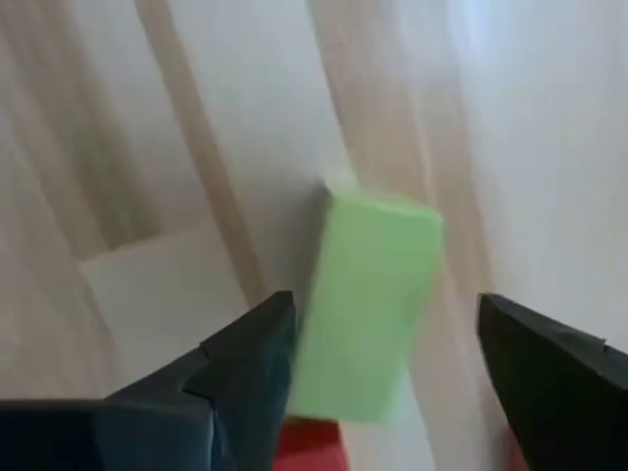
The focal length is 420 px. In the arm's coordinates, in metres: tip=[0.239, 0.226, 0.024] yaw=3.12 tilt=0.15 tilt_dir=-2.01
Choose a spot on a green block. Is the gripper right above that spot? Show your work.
Green block: pixel (378, 259)
Where the gripper would land: (391, 306)
Error right in the picture ~ -0.003 m
Error up in the picture ~ 0.013 m
Picture right, in the arm's axes = (cos(yaw), sin(yaw)) = (cos(3.12), sin(3.12)) = (-1.000, 0.022)
Picture up, in the arm's axes = (-sin(yaw), cos(yaw)) = (-0.022, -1.000)
Move = error right * picture right + error up * picture up = -0.003 * (-1.000, 0.022) + 0.013 * (-0.022, -1.000) = (0.003, -0.013) m
Goal = tip + move = (0.239, 0.226) + (0.003, -0.013) = (0.242, 0.213) m
Length of the move = sqrt(0.003**2 + (-0.013)**2) = 0.013 m
Lined up (within 0.02 m)? 0.013 < 0.02, so yes
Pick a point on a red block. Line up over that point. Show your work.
Red block: pixel (309, 452)
Where the gripper would land: (391, 306)
Error right in the picture ~ -0.023 m
Error up in the picture ~ -0.056 m
Picture right, in the arm's axes = (cos(yaw), sin(yaw)) = (cos(3.12), sin(3.12)) = (-1.000, 0.022)
Picture up, in the arm's axes = (-sin(yaw), cos(yaw)) = (-0.022, -1.000)
Move = error right * picture right + error up * picture up = -0.023 * (-1.000, 0.022) + (-0.056) * (-0.022, -1.000) = (0.024, 0.055) m
Goal = tip + move = (0.239, 0.226) + (0.024, 0.055) = (0.263, 0.281) m
Length of the move = sqrt(0.024**2 + 0.055**2) = 0.060 m
Lined up already (within 0.02 m)? 0.060 >= 0.02, so no
